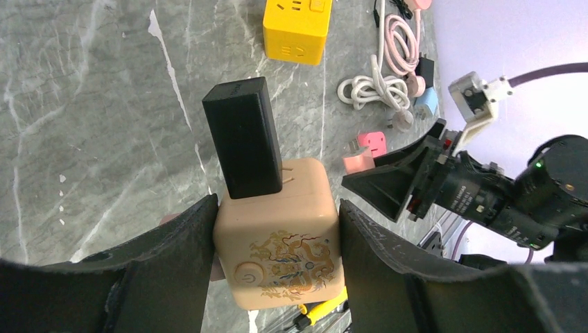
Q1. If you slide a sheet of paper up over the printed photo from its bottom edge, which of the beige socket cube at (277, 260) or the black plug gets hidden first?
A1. The beige socket cube.

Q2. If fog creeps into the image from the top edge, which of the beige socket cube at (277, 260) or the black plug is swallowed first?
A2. The black plug.

